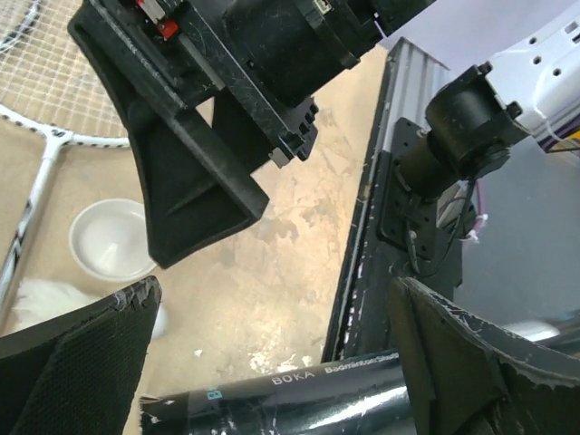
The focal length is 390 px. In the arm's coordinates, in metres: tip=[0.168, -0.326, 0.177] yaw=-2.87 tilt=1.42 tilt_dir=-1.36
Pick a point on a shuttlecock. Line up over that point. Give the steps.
Shuttlecock: pixel (47, 298)
Where the gripper would land: (199, 373)
Error right in the picture ≈ -0.107 m
Error up in the picture ≈ 0.036 m
Picture right, in the arm's axes = (cos(yaw), sin(yaw)) = (cos(-2.87), sin(-2.87)) = (-0.963, -0.268)
Picture up, in the arm's axes = (-sin(yaw), cos(yaw)) = (0.268, -0.963)
Move = error right × picture right + error up × picture up = -0.107 × (-0.963, -0.268) + 0.036 × (0.268, -0.963) = (0.113, -0.006) m
Goal = tip + move = (0.168, -0.326) + (0.113, -0.006) = (0.281, -0.332) m
Distance to move = √(0.113² + (-0.006)²) = 0.113 m
Lined up before the move (within 0.02 m)? 0.113 ≥ 0.02, so no
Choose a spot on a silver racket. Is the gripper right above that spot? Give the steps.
Silver racket: pixel (36, 85)
Where the gripper would land: (199, 373)
Error right in the picture ≈ -0.169 m
Error up in the picture ≈ 0.209 m
Picture right, in the arm's axes = (cos(yaw), sin(yaw)) = (cos(-2.87), sin(-2.87)) = (-0.963, -0.268)
Picture up, in the arm's axes = (-sin(yaw), cos(yaw)) = (0.268, -0.963)
Move = error right × picture right + error up × picture up = -0.169 × (-0.963, -0.268) + 0.209 × (0.268, -0.963) = (0.219, -0.156) m
Goal = tip + move = (0.168, -0.326) + (0.219, -0.156) = (0.387, -0.482) m
Distance to move = √(0.219² + (-0.156)²) = 0.269 m
Lined up (within 0.02 m)? 0.269 ≥ 0.02, so no
